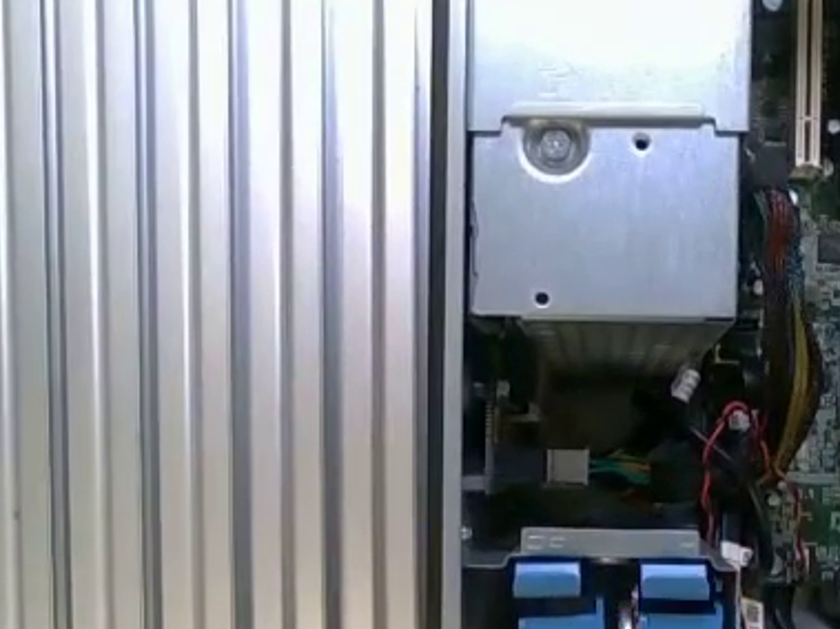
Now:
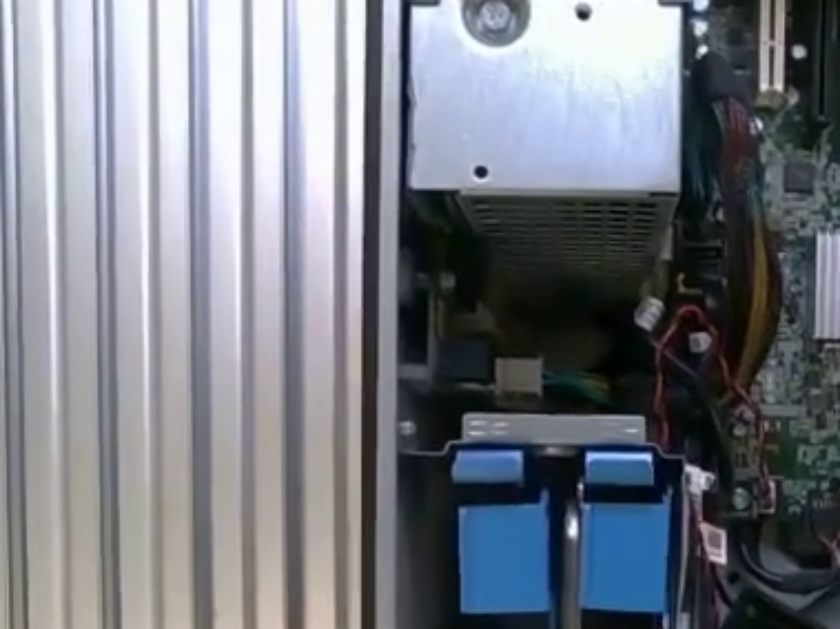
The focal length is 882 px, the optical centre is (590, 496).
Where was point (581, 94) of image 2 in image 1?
[640, 221]
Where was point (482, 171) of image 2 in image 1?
[543, 298]
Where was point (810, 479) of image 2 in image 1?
out of view
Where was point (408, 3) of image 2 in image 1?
[472, 134]
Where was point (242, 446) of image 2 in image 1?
[283, 509]
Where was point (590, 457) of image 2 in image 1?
[646, 570]
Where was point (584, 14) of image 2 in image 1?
[642, 143]
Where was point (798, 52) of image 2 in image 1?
[834, 126]
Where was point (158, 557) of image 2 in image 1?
[200, 617]
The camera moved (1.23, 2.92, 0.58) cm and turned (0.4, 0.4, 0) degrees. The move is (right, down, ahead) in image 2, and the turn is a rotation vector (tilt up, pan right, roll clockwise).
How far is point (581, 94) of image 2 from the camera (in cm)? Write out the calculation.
Same point in image 1: (640, 221)
Lens distortion: small
Corrected for the turn = (640, 221) rotated by (-0.4, -0.4, 0) degrees = (634, 228)
Shift in y = 228 - 94 = 134 px
Pixels from centre = 228 - 496 = -268 px
Depth = (focal length * move down - pixels from centre * move ahead) / shift = (882 * 2.92 - (-268) * 0.58) / 134 = (2575.44 - (-155.44)) / 134 = 2730.88 / 134 = 20.4 cm
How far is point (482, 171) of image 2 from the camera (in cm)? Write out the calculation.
Same point in image 1: (543, 298)
Lens distortion: small
Corrected for the turn = (543, 298) rotated by (-0.4, -0.4, 0) degrees = (537, 304)
Shift in y = 304 - 171 = 133 px
Pixels from centre = 304 - 496 = -192 px
Depth = (focal length * move down - pixels from centre * move ahead) / shift = (882 * 2.92 - (-192) * 0.58) / 133 = (2575.44 - (-111.36)) / 133 = 2686.8 / 133 = 20.2 cm
